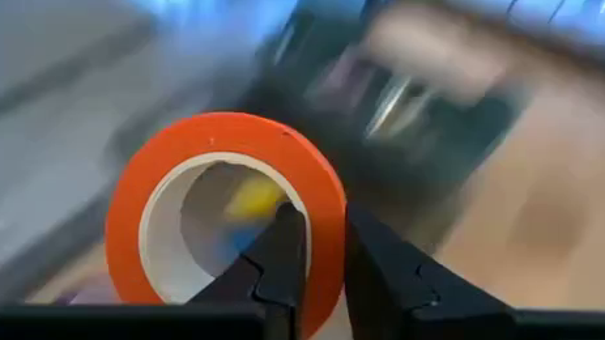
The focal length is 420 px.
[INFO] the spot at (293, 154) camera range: 10.2 cm
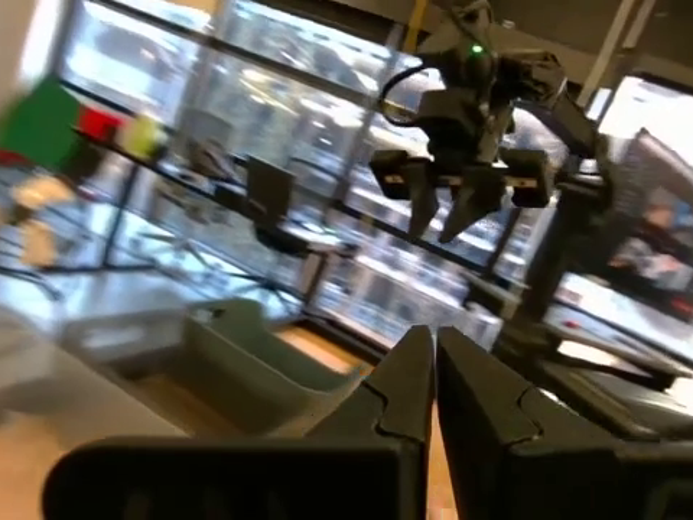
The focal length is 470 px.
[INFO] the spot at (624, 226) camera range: 106.6 cm
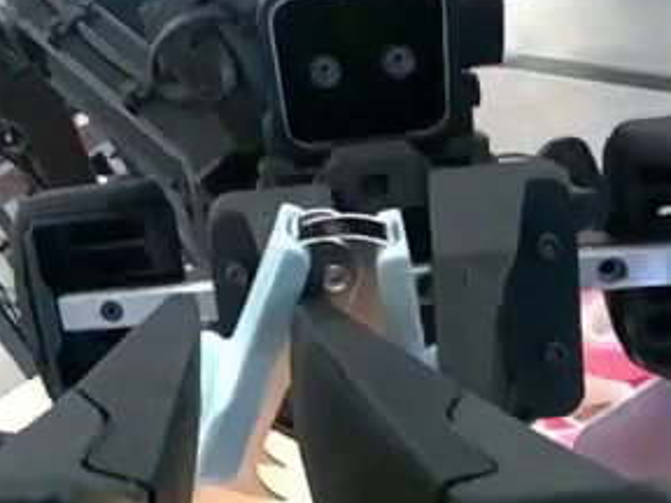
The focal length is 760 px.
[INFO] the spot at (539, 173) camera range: 17.2 cm
